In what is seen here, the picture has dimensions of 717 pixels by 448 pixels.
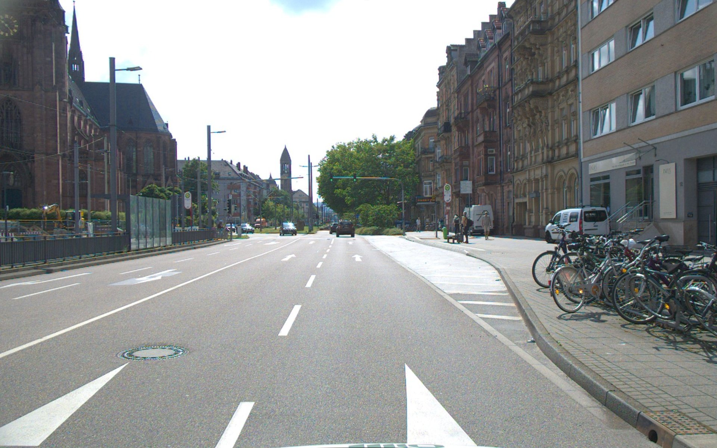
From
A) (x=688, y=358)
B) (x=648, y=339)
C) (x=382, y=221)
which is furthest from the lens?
(x=382, y=221)

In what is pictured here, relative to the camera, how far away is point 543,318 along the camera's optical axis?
8.66 meters

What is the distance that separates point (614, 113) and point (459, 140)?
130 ft

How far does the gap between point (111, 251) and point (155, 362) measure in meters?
22.8

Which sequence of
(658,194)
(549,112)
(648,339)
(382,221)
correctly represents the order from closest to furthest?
(648,339) < (658,194) < (549,112) < (382,221)

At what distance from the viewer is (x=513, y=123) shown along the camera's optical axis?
4779cm

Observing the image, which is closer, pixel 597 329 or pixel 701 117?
pixel 597 329

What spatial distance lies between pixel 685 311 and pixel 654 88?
2217cm

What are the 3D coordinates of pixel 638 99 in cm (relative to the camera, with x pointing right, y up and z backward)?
(1339, 566, -2951)

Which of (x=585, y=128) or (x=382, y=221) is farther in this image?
(x=382, y=221)

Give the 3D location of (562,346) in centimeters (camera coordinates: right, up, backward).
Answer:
(225, -136, -686)

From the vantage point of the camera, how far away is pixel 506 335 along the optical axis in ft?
27.0

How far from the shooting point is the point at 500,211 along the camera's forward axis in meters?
51.8

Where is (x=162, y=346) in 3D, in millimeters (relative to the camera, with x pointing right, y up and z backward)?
(-2436, -1454, -7277)

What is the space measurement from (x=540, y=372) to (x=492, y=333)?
1.99 metres

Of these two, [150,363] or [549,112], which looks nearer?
[150,363]

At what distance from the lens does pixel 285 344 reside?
7.49 metres

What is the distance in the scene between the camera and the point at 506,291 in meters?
12.6

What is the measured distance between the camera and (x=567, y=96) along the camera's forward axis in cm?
3719

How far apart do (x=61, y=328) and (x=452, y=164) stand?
6712 centimetres

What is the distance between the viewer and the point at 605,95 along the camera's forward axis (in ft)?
104

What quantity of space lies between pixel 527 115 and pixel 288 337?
3778 centimetres

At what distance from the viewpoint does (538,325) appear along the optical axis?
26.9ft
